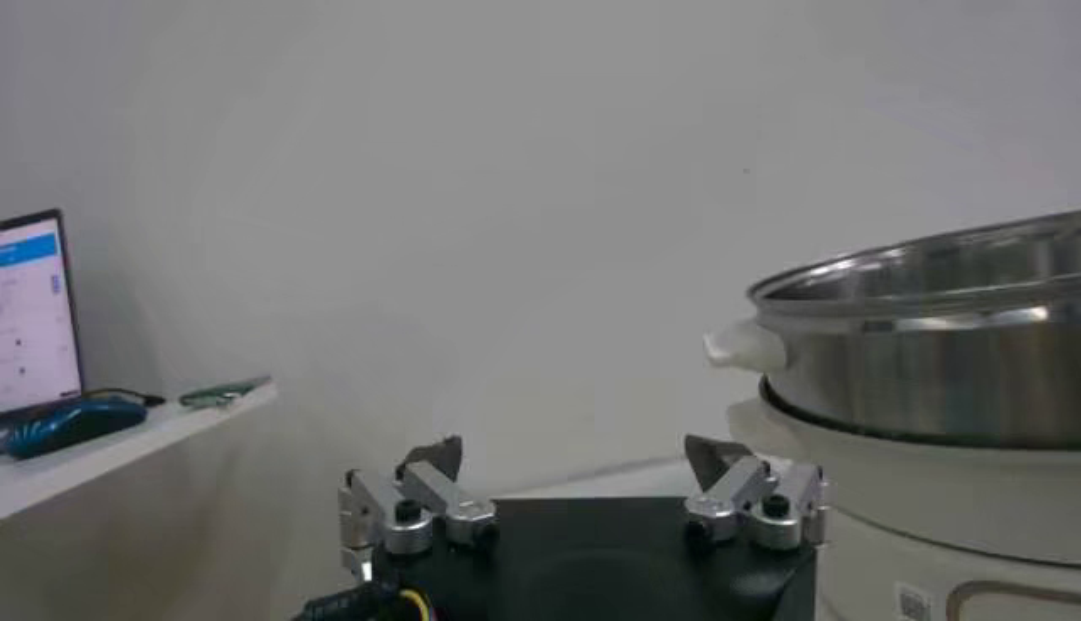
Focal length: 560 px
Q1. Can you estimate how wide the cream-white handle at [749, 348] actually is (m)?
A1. 0.051 metres

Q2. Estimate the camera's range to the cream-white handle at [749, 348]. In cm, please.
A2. 35.7 centimetres

